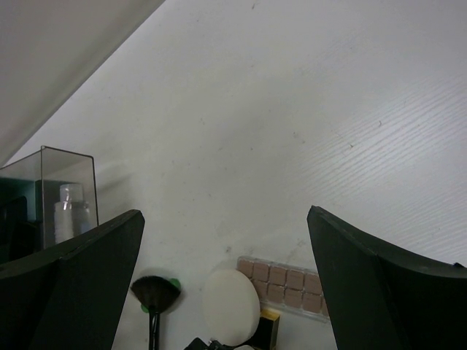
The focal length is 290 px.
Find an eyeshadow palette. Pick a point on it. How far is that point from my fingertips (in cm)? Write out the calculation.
Where the fingertips would meet: at (224, 214), depth ≈ 14.9 cm
Eyeshadow palette: at (290, 288), depth ≈ 32.7 cm
Forward = object depth - fingertip depth = 32.7 - 14.9 = 17.8 cm
Right of the fingertips ≈ 6.9 cm
Down from the fingertips ≈ 10.7 cm
Distance = √(forward² + right² + down²) = √(17.8² + 6.9² + 10.7²) = 21.9 cm
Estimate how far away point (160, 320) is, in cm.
42.0
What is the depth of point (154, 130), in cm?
47.0
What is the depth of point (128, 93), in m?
0.510
